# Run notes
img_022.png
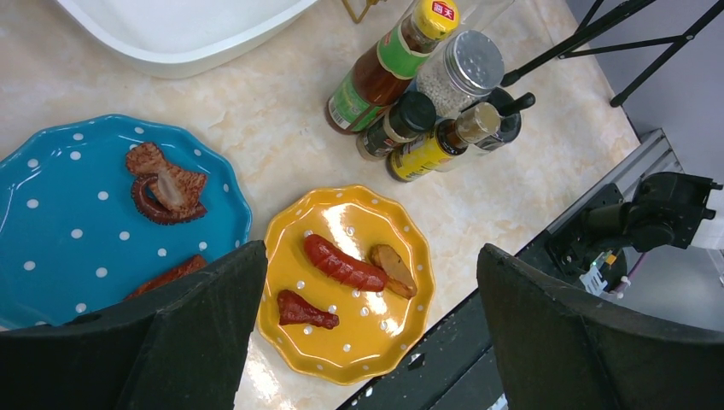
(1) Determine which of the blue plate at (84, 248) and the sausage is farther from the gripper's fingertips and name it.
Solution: The blue plate
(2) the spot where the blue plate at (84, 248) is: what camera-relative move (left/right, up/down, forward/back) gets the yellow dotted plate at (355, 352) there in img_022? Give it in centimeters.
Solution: Left by 21.9cm / up by 11.5cm / back by 7.7cm
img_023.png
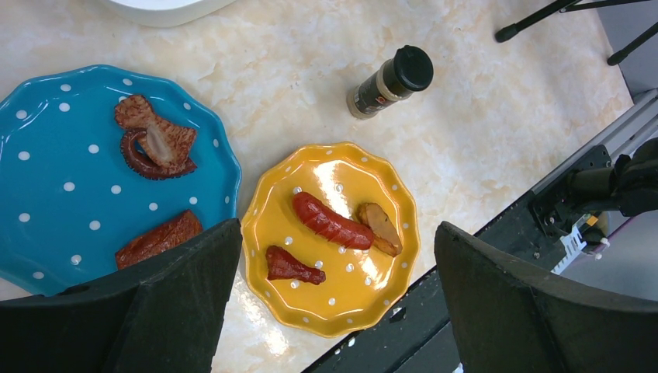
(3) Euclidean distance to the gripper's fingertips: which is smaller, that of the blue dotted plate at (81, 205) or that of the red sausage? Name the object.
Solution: The red sausage
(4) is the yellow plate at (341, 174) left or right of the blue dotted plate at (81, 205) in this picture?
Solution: Right
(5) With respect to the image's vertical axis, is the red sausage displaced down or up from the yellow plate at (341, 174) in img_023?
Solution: Down
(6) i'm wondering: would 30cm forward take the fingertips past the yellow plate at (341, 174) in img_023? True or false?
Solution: True
